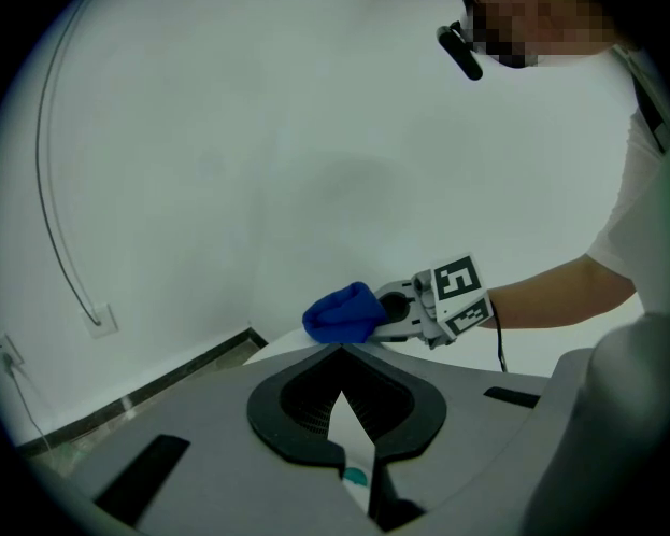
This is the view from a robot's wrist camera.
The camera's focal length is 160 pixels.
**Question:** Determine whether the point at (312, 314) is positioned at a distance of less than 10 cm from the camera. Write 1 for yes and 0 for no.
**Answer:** 0

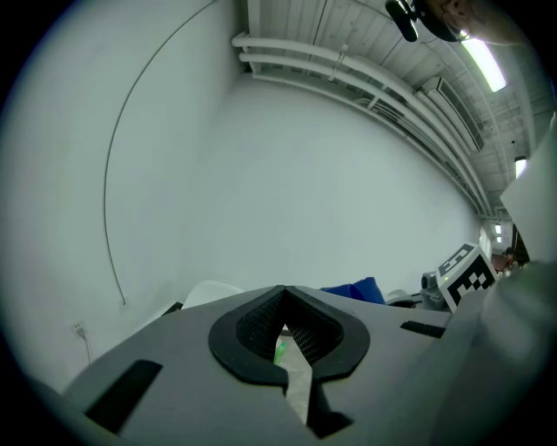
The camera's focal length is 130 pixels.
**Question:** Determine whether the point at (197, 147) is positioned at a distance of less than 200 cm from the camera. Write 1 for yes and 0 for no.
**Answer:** 1

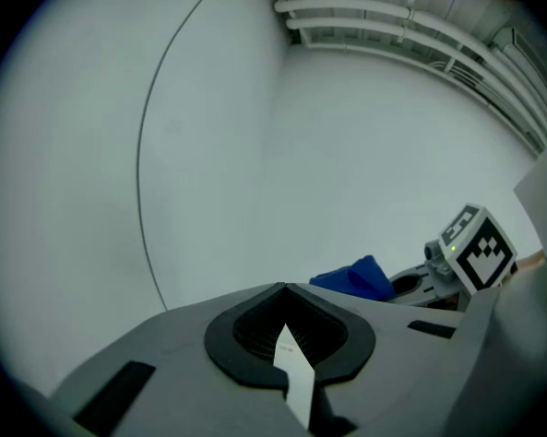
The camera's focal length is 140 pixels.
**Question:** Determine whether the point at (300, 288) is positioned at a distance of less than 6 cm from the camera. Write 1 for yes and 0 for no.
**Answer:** 0

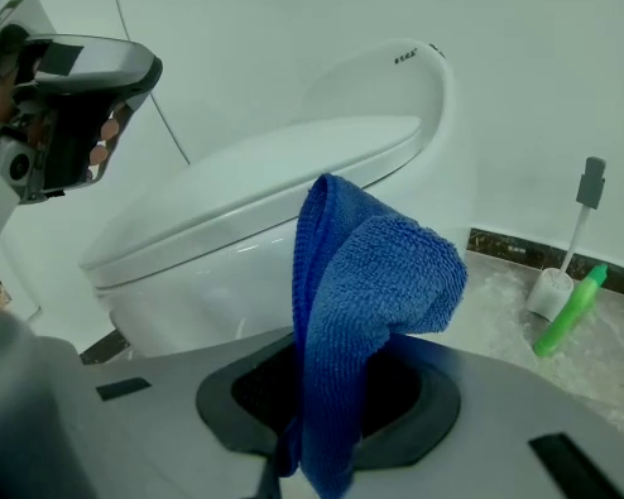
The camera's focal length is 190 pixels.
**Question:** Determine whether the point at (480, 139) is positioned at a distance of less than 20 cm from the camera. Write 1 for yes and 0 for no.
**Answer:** 0

